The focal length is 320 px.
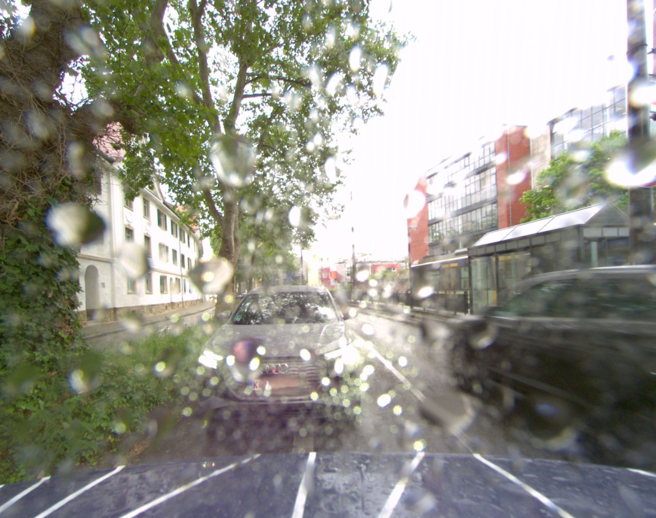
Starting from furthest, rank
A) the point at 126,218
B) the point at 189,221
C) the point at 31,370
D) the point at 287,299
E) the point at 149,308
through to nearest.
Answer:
the point at 149,308 > the point at 126,218 > the point at 189,221 > the point at 287,299 > the point at 31,370

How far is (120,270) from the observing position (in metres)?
20.1

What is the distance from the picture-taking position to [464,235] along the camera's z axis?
40.3 metres

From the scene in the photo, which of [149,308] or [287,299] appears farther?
[149,308]

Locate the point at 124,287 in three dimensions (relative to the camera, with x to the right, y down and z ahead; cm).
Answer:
(-1354, 192, 2037)

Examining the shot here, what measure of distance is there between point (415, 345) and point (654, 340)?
692cm

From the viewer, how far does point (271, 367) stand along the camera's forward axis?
3037 mm

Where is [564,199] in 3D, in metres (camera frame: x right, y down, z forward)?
(19.39, -4.75, 28.15)

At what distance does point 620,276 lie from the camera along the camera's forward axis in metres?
8.05

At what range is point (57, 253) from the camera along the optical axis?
3.38 metres

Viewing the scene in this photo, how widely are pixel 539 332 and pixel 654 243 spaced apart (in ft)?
28.9

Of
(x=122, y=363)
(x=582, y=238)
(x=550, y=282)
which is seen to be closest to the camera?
(x=122, y=363)

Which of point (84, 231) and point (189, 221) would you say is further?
point (189, 221)

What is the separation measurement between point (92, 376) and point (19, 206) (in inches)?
72.4

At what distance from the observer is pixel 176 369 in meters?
5.14

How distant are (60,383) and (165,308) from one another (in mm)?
28124

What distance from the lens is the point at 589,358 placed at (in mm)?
2588

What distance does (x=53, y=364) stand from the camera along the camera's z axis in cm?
300

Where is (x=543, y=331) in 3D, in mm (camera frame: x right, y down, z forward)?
(2018, 694, 3059)

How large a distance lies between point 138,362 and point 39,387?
3.06m

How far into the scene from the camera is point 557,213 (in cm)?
3074

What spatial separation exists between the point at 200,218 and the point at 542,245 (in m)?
17.7

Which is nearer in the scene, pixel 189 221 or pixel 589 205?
pixel 189 221
